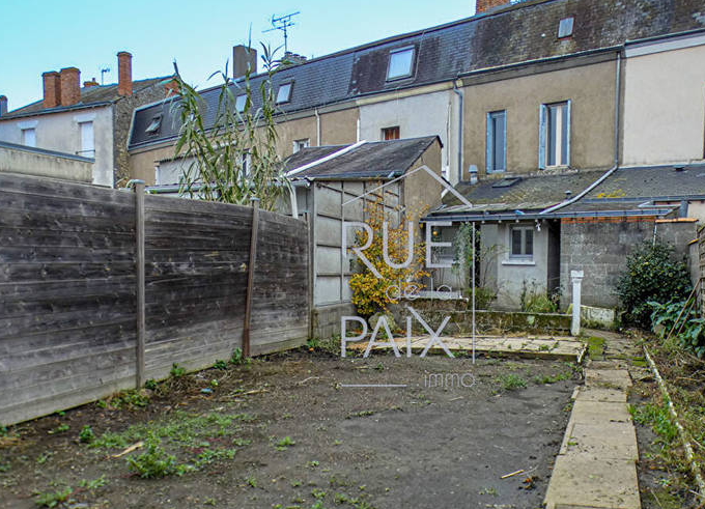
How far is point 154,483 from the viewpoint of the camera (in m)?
3.49

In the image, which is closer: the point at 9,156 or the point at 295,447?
the point at 295,447

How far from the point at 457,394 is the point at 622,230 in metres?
6.33

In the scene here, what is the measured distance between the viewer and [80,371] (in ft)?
15.6

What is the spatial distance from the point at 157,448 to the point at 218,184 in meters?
4.08

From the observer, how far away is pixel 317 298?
28.5ft

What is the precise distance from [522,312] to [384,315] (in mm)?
2549

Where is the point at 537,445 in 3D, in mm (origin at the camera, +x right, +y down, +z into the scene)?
(1393, 1434, 4233)

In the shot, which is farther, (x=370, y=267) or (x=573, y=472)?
(x=370, y=267)

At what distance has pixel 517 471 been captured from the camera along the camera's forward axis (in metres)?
3.72

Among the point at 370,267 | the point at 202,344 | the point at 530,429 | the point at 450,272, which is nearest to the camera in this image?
the point at 530,429

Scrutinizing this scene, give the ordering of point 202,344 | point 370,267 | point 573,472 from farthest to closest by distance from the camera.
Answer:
point 370,267 > point 202,344 > point 573,472

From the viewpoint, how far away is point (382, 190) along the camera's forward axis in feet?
36.3

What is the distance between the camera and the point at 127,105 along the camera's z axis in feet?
78.9

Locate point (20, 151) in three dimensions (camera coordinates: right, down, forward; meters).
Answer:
(-4.19, -1.29, 7.89)

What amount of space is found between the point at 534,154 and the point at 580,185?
1863 mm

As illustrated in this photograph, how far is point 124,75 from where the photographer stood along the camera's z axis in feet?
80.3

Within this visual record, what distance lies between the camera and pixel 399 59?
55.7ft

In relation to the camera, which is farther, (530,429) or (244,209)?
(244,209)

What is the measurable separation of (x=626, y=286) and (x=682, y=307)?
4.65 ft

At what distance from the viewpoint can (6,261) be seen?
4206 mm

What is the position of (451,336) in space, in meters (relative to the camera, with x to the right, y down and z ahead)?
(1.64, 1.35, 9.45)

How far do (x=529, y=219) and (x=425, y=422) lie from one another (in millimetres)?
8521
